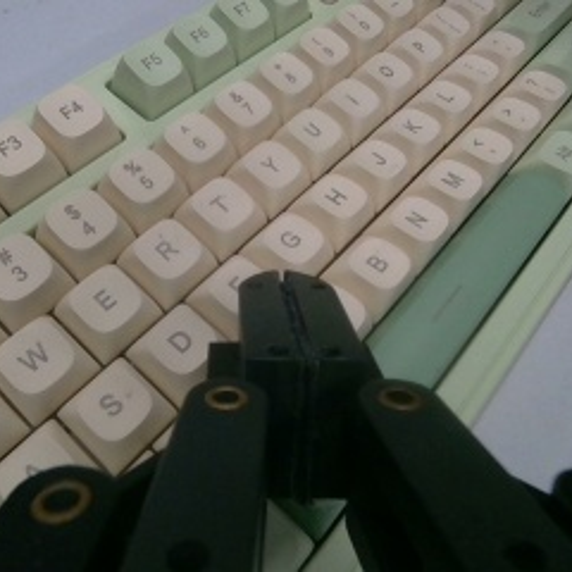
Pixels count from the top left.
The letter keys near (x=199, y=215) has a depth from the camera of 13 cm.
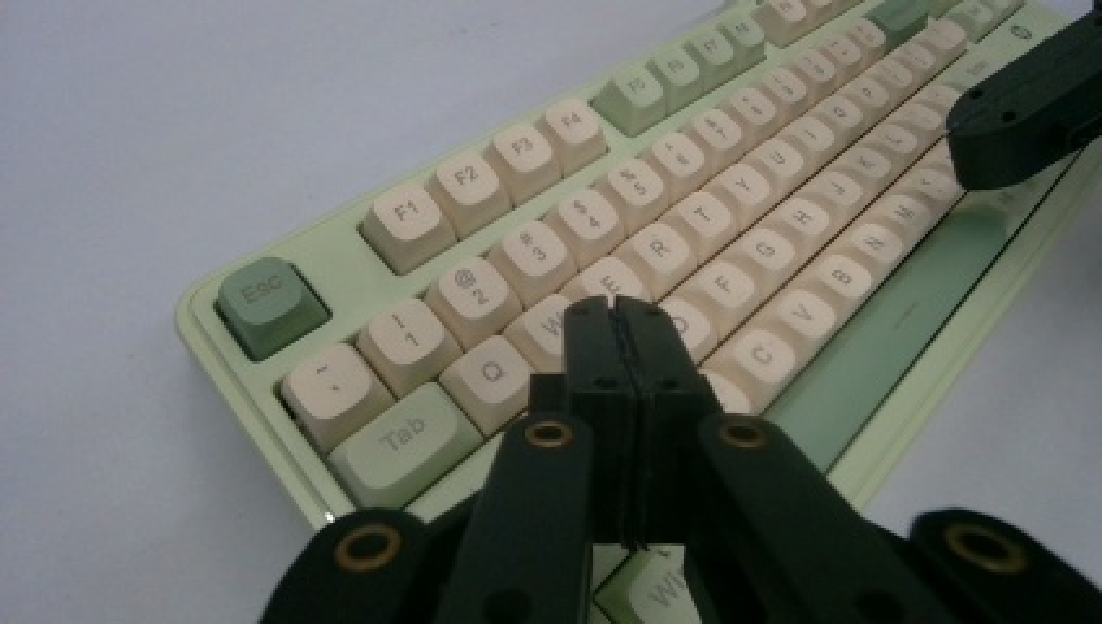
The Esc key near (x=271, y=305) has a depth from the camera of 12 cm.
